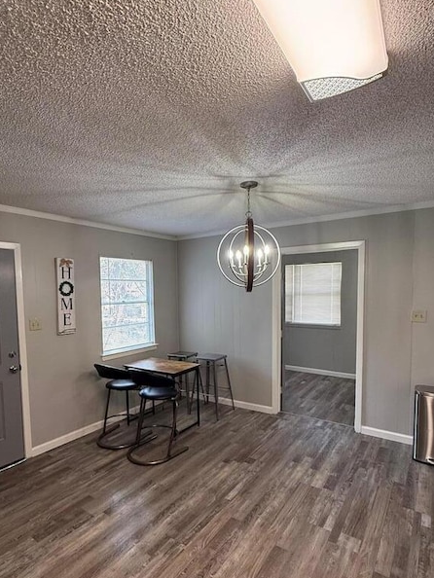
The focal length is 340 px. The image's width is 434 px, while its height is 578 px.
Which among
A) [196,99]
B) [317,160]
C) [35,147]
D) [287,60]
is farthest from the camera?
[317,160]

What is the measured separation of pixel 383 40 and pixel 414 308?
3.01 meters

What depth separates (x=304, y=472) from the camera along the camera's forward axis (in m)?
2.95

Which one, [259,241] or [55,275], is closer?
[55,275]

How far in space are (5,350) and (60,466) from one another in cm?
121

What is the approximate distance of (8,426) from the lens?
2990mm

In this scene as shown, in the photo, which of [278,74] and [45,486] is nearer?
[278,74]

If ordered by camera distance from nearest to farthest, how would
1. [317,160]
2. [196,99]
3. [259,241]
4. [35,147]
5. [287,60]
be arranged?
[287,60], [196,99], [35,147], [317,160], [259,241]

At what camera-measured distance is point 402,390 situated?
361cm

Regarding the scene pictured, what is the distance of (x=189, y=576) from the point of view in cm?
178

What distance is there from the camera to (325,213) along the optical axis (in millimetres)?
4026

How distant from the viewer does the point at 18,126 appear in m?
1.69

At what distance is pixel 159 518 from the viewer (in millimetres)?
2271

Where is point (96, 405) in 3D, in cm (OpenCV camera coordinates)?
(-145, 141, 384)

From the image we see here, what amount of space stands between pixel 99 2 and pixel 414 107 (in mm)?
1413

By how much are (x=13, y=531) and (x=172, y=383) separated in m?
1.77

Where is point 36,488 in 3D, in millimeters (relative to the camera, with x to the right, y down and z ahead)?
(-1517, 1683, 2600)

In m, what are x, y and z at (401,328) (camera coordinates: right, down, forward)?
(1.93, 0.44, 3.63)

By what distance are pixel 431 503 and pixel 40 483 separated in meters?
3.16

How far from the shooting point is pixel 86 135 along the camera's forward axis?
5.99ft

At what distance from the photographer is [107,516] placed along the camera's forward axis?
2.28 m

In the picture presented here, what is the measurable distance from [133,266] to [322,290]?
3.75 metres

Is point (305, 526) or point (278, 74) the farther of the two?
point (305, 526)
